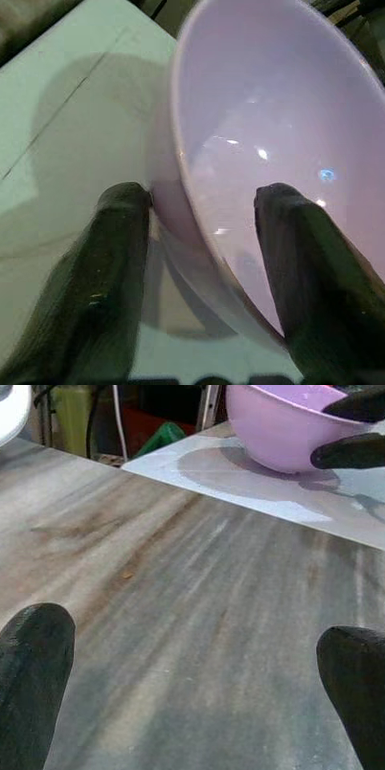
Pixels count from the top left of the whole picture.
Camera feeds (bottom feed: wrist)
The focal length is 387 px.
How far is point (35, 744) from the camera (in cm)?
7.5
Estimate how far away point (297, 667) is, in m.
0.168
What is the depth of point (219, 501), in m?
0.307
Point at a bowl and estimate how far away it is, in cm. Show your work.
Pixel: (283, 426)
Opposite edges: (231, 425), (370, 425)
Span in the image = 370 - 231 = 139 px
Physical span ≈ 11.4 cm
Distance from the camera = focal length · physical span / span in the image = 387 · 11.4 / 139 = 31.7 cm
